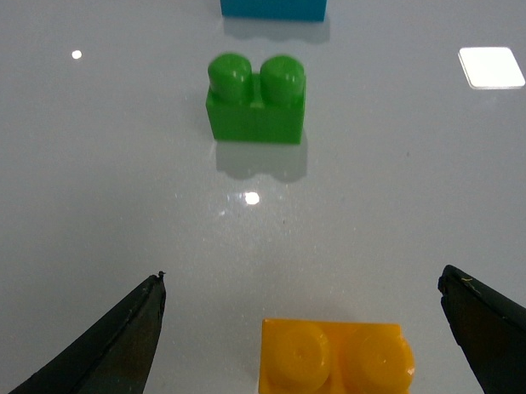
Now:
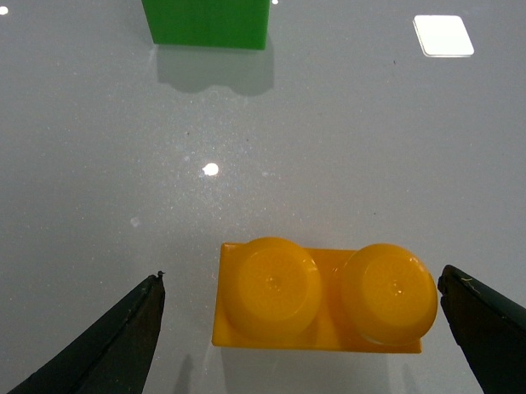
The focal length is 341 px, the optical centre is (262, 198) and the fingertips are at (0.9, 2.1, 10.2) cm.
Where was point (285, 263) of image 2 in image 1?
[306, 340]
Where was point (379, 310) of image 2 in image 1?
[370, 374]
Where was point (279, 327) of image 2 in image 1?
[302, 384]
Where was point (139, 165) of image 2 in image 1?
[193, 240]
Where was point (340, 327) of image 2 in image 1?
[346, 381]
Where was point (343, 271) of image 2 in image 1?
[349, 340]
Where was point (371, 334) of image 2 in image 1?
[366, 390]
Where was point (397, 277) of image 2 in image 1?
[383, 351]
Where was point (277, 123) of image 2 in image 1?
[308, 208]
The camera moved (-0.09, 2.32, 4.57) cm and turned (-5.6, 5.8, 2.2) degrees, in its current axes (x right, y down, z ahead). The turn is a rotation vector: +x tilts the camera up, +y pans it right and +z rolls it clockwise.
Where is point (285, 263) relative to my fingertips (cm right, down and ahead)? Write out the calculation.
In image 1: (306, 340)
Lens distortion: small
With the camera's turn undone = (306, 340) rotated by (5.6, -5.8, -2.2) degrees = (275, 300)
Parallax in y = 300 - 263 = 37 px
Pixels from centre = 300 - 198 = 102 px
Depth = (focal length * move down - pixels from centre * move ahead) / parallax = (341 * 2.32 - 102 * 4.57) / 37 = (791.12 - 466.14) / 37 = 324.98 / 37 = 8.8 cm
Right of the camera = (x - centre x) * depth / focal length = (285 - 262) * 8.8 / 341 = 0.6 cm
Down from the camera = (y - centre y) * depth / focal length = (263 - 198) * 8.8 / 341 = 1.7 cm
From the fingertips = (right, down, depth) - fingertips = (0.6, 1.7, 8.8) - (0.9, 2.1, 10.2) = (-0.3, -0.4, -1.4) cm
Would the fingertips close on that exact spot? maybe
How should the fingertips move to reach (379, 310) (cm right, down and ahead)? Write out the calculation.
In image 1: (370, 374)
Lens distortion: small
With the camera's turn undone = (370, 374) rotated by (5.6, -5.8, -2.2) degrees = (335, 326)
Parallax in x = 335 - 379 = -44 px
Pixels from centre = 335 - 262 = 73 px
Depth = (focal length * move right - pixels from centre * move ahead) / parallax = (341 * (-0.09) - 73 * 4.57) / (-44) = (-30.69 - 333.61) / (-44) = -364.3 / (-44) = 8.3 cm
Right of the camera = (x - centre x) * depth / focal length = (379 - 262) * 8.3 / 341 = 2.8 cm
Down from the camera = (y - centre y) * depth / focal length = (310 - 198) * 8.3 / 341 = 2.7 cm
From the fingertips = (right, down, depth) - fingertips = (2.8, 2.7, 8.3) - (0.9, 2.1, 10.2) = (1.9, 0.6, -1.9) cm
Would the fingertips close on that exact spot? yes
